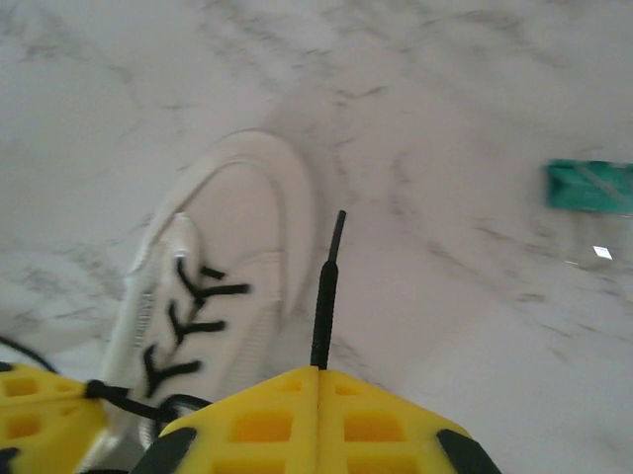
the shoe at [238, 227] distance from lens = 18.2 cm.
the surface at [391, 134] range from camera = 22.8 cm.
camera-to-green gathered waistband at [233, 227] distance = No green gathered waistband visible.
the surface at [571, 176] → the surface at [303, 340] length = 17.1 cm.
